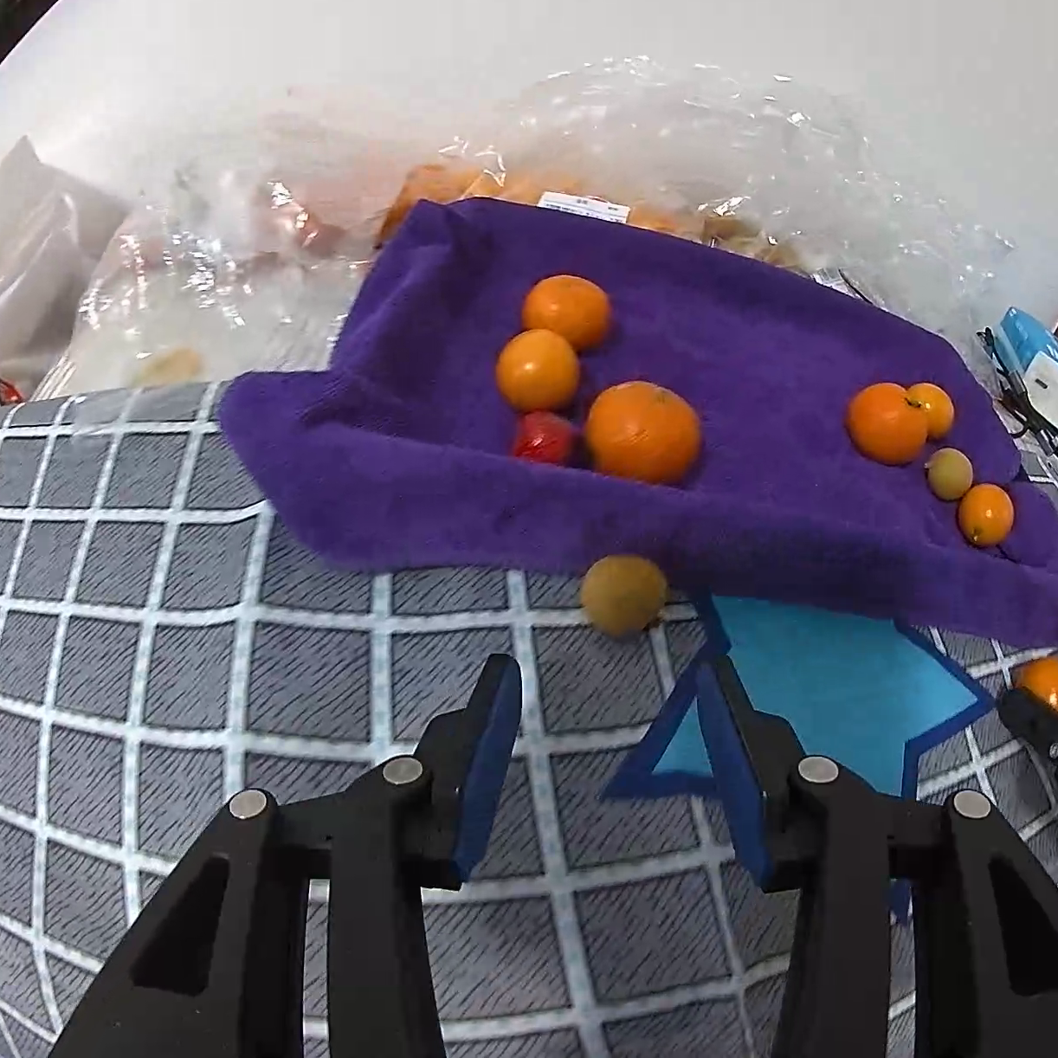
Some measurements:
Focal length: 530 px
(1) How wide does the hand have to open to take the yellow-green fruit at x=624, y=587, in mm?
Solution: approx. 24 millimeters
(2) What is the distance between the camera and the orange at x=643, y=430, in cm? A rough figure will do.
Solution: approx. 17 centimeters
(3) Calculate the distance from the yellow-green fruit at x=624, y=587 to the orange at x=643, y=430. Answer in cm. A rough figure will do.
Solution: approx. 5 centimeters
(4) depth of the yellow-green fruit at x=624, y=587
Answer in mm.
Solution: approx. 151 millimeters
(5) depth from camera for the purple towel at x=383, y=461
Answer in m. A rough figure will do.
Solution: approx. 0.13 meters
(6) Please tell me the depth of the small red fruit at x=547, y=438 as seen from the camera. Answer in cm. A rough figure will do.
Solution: approx. 17 centimeters
